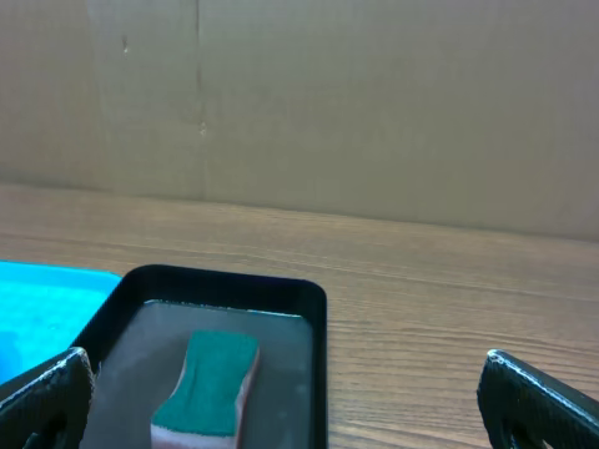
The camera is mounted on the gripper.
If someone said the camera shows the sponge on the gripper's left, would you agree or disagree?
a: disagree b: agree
b
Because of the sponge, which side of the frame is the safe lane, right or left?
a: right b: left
a
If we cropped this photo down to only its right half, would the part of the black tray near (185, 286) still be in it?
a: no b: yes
a
